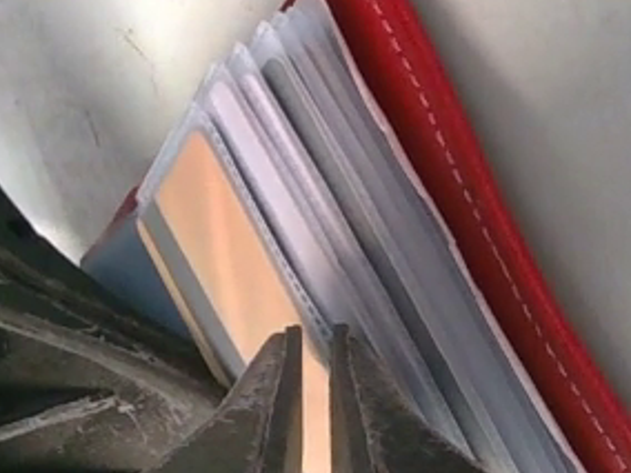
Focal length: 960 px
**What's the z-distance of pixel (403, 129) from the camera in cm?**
14.2 cm

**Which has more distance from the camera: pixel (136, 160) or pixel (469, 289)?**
pixel (136, 160)

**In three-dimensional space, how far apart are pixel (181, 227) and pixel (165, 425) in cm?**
4.3 cm

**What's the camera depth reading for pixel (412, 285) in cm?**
14.0 cm

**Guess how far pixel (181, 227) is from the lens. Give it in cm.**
18.7 cm

